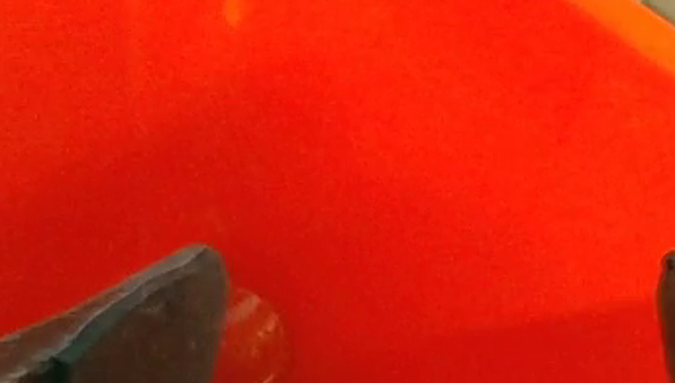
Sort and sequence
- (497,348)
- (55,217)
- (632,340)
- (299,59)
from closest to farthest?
1. (632,340)
2. (497,348)
3. (299,59)
4. (55,217)

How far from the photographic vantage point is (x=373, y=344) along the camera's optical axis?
1.259 feet

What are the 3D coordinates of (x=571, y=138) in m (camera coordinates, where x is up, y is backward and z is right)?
(0.017, -0.260, 0.074)

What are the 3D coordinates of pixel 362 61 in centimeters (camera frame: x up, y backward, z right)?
(4.9, -32.1, 1.0)

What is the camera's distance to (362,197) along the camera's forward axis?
358 millimetres

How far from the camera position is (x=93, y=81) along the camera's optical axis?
1.141ft

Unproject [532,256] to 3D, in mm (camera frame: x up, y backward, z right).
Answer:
(-23, -291, 69)

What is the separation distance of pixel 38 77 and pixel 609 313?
22.2 centimetres

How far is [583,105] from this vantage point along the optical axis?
25.1 centimetres

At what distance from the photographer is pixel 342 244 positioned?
1.237 feet

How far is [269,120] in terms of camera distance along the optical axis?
0.375 m

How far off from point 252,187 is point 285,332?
3.09 inches

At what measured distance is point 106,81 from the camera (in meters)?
0.352

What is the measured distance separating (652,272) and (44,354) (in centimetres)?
19.7

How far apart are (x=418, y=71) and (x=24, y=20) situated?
138mm

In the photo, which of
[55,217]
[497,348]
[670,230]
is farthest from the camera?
[55,217]

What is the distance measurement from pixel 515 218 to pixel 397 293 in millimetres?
83

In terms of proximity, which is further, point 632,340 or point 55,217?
point 55,217

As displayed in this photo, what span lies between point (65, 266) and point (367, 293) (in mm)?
135

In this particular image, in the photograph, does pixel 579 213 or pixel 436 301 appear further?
pixel 436 301

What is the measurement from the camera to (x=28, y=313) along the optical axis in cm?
39.9

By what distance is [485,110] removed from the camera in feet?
0.936

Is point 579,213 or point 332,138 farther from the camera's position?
point 332,138
